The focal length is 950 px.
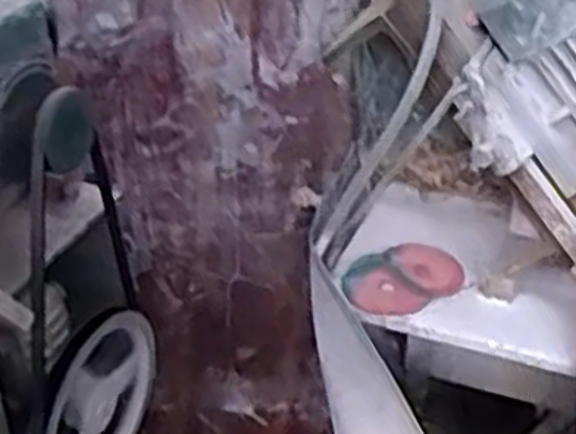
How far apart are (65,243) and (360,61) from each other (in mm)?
377

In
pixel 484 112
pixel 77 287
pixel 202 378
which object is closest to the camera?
pixel 484 112

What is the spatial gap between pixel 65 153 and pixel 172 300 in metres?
0.547

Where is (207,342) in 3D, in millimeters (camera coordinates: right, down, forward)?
(-118, 186, 1453)

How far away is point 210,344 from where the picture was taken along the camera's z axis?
1459 mm

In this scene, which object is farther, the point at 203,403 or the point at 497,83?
the point at 203,403

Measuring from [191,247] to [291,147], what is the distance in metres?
0.204

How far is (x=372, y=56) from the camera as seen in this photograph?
3.510 ft

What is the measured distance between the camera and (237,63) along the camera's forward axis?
1173 millimetres

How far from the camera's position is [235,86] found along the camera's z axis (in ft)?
3.919

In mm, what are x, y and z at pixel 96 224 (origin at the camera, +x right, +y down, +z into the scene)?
(-200, 7, 1028)

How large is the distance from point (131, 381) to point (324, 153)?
395 millimetres

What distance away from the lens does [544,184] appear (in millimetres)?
859

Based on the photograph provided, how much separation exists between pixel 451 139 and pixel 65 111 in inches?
18.02

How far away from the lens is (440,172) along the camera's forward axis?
112.5 cm

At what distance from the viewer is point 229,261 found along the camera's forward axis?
1360 mm

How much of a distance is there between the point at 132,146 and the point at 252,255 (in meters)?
0.246

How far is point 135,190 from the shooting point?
1242 millimetres

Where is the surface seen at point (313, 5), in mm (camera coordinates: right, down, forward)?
(31, -255, 1137)

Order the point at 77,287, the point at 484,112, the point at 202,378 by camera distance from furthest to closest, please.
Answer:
the point at 202,378 > the point at 77,287 > the point at 484,112

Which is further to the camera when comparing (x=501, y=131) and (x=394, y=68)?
(x=394, y=68)

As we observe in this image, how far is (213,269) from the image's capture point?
4.471 ft
